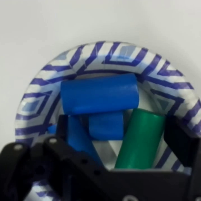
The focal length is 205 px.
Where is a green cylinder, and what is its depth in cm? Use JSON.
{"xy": [140, 139], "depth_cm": 16.0}
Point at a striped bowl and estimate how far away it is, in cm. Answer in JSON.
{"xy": [121, 56], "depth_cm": 14.6}
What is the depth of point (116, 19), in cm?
18.5
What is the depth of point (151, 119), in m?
0.157
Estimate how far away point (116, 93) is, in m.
0.152
